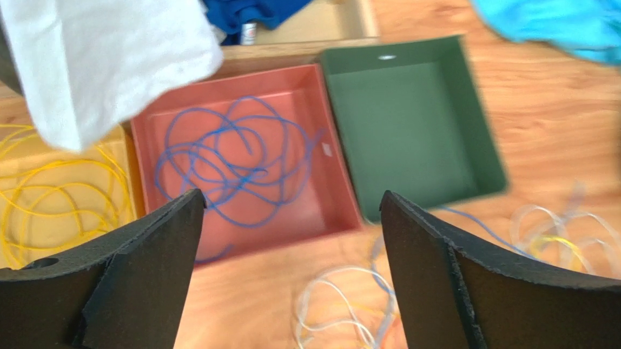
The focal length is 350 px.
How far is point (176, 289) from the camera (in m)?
0.115
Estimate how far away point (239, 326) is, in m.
0.364
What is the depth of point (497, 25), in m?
0.513
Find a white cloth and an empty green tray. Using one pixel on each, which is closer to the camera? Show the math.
White cloth: pixel (97, 41), depth ≈ 16.8 cm
Empty green tray: pixel (406, 130), depth ≈ 45.1 cm
Compare the depths: 16.8 < 45.1
Closer to the camera: white cloth
